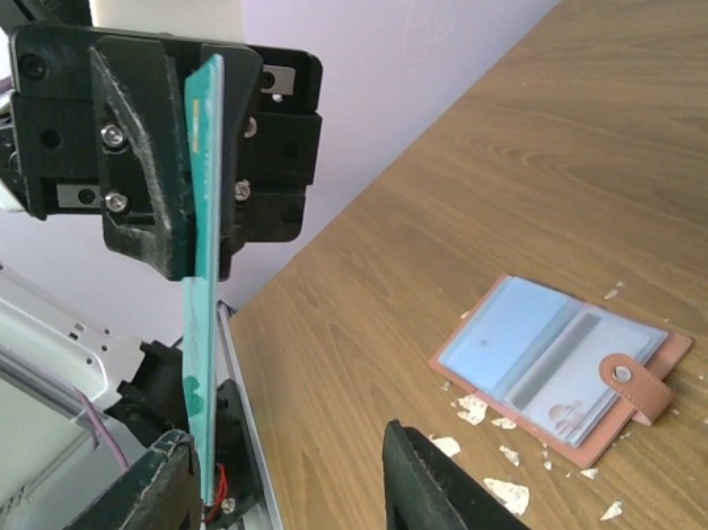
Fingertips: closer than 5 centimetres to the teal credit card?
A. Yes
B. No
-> B. No
